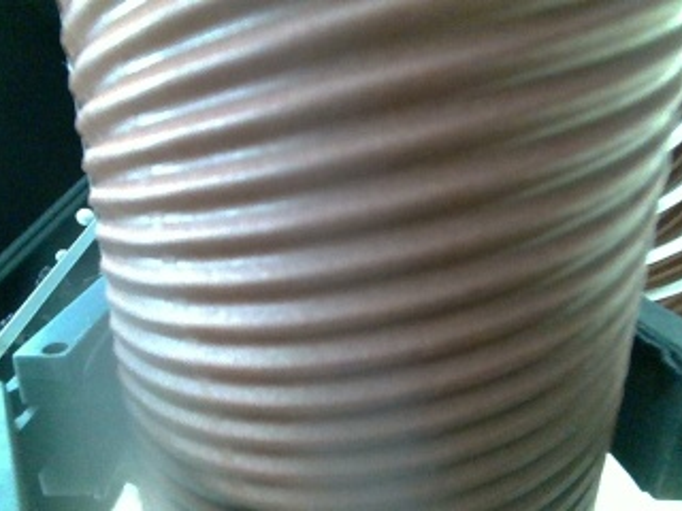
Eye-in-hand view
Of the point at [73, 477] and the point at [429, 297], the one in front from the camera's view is the point at [429, 297].
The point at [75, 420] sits 6 cm from the camera.
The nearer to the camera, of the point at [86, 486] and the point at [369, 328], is the point at [369, 328].
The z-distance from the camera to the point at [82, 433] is 7 cm.
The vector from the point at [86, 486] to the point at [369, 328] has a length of 6 cm.
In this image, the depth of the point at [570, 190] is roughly 5 cm.
